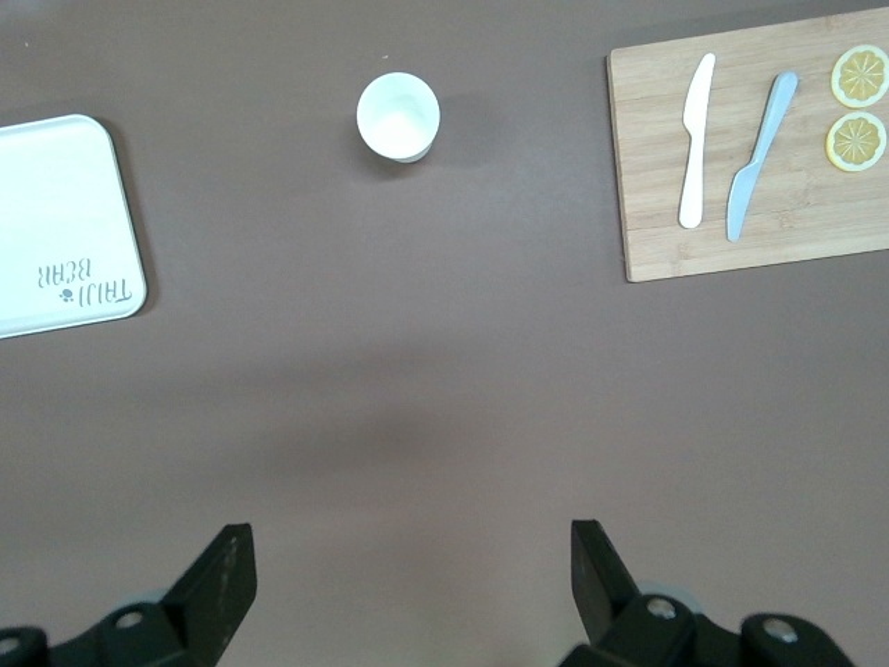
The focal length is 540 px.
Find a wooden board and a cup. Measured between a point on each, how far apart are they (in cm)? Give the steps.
Wooden board: at (810, 211), depth ~ 56.1 cm
Cup: at (399, 114), depth ~ 50.9 cm
Gap in the image plane ~ 43.5 cm
Depth gap = 56.1 - 50.9 = 5.2 cm
Straight-line distance = sqrt(gap in the image plane**2 + depth gap**2) = sqrt(43.5**2 + 5.2**2) = 43.8 cm
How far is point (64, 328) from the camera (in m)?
0.610
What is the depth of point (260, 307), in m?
0.600
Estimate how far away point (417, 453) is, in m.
0.617
